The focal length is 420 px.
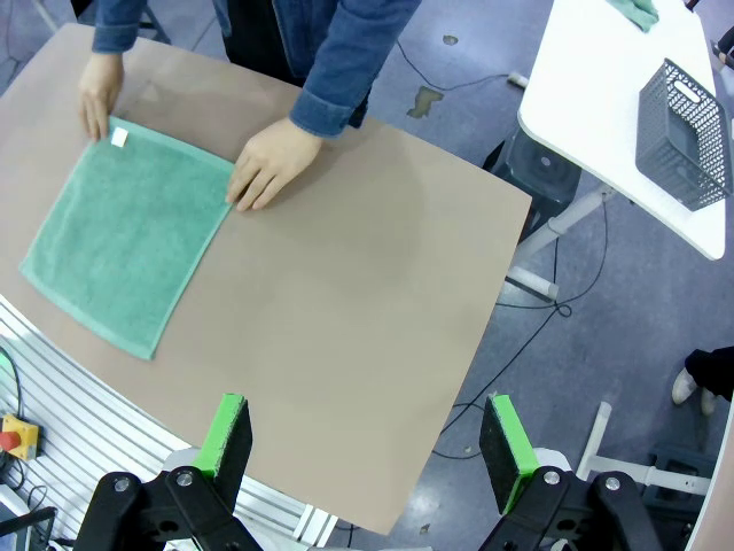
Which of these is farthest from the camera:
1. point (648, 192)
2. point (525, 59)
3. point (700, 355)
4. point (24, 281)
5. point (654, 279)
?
point (525, 59)

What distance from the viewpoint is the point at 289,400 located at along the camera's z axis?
1.847 feet

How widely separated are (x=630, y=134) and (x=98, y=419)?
125.3cm

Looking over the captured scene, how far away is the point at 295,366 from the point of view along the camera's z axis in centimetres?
57.5

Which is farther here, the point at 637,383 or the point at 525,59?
the point at 525,59

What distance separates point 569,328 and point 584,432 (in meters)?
0.438

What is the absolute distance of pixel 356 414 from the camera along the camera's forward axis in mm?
567

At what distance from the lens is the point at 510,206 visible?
2.202 feet

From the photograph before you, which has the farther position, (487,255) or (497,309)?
(497,309)

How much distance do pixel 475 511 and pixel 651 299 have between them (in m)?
1.250

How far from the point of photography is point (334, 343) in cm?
58.8

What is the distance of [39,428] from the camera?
24.54 inches

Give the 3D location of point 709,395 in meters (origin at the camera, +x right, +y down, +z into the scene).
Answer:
(1.708, 0.560, 1.510)

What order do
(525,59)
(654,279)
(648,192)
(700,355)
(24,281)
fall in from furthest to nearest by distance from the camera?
(525,59) > (654,279) > (700,355) > (648,192) > (24,281)

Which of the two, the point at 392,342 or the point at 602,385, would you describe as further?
the point at 602,385

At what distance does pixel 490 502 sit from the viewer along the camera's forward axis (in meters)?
1.395

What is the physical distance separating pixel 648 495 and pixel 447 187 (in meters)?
1.644

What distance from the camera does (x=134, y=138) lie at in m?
0.638

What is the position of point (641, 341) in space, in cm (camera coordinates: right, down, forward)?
(124.0, 26.3, 158.5)

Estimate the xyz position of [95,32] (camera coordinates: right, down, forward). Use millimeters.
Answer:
(-477, -439, 514)

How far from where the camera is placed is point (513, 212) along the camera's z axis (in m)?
0.667

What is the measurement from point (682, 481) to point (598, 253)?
107.0 centimetres

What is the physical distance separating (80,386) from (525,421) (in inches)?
57.44
